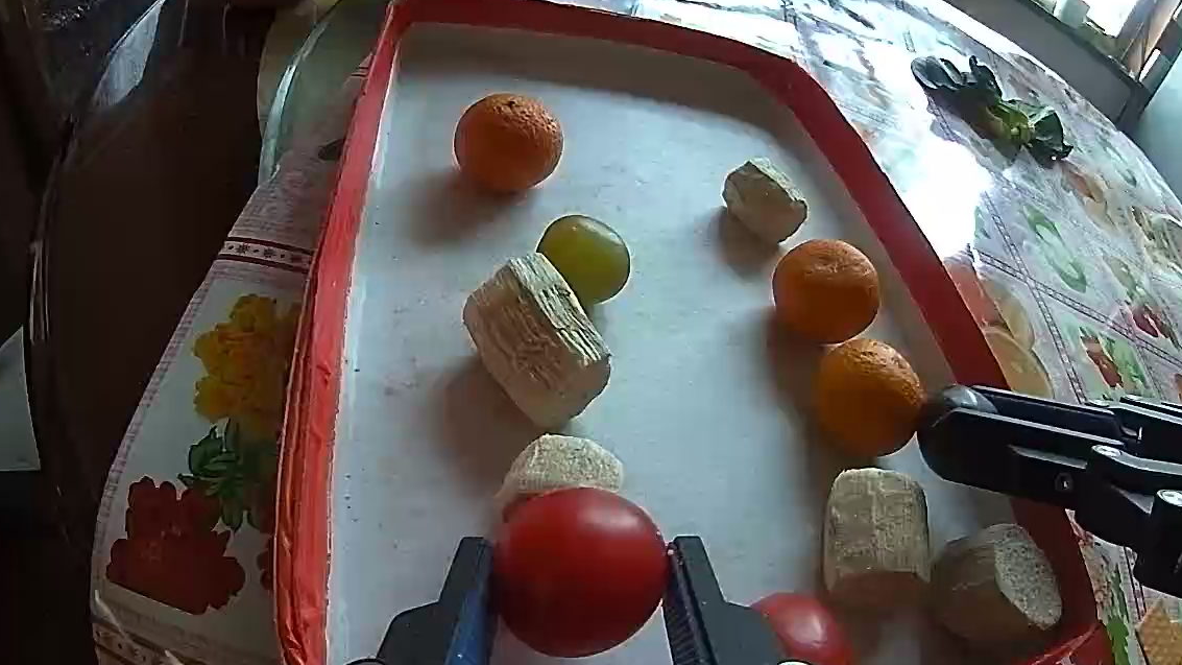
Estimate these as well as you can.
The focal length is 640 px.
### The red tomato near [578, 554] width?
3 centimeters.

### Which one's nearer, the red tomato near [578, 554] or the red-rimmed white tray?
The red tomato.

